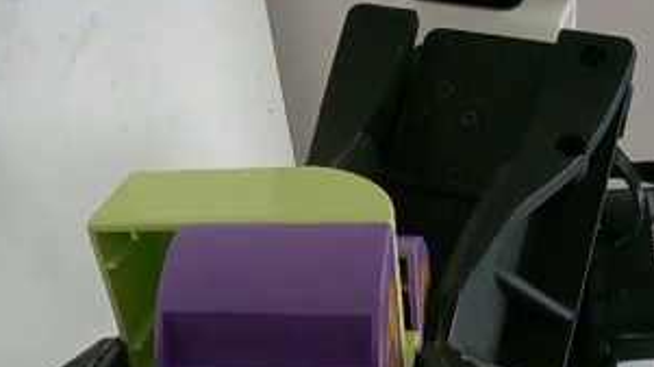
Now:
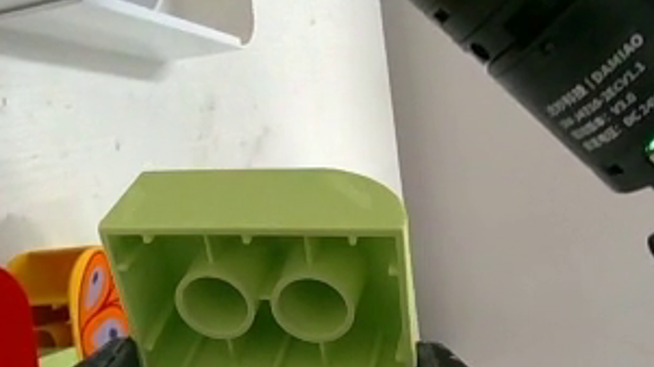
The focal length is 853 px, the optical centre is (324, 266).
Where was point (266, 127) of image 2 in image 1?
[93, 17]
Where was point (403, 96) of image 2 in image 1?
out of view
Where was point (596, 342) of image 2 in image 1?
hidden
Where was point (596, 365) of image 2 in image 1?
hidden
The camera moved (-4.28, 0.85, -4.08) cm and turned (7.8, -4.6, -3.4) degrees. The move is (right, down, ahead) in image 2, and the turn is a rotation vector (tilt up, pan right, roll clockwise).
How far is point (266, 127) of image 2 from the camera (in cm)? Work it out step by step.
In image 1: (93, 17)
Lens distortion: small
Corrected for the turn = (93, 17) rotated by (-7.8, 4.6, 3.4) degrees = (182, 132)
Disparity in x = 182 - 266 = -84 px
Pixels from centre = 182 - 324 = -142 px
Depth = (focal length × move right - pixels from centre × move ahead) / disparity = (853 × (-4.28) - (-142) × (-4.08)) / (-84) = (-3650.84 - 579.36) / (-84) = -4230.2 / (-84) = 50.4 cm
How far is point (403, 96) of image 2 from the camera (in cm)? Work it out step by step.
In image 1: out of view, so can't triangulate
Depth by eye ≈ 79.3 cm
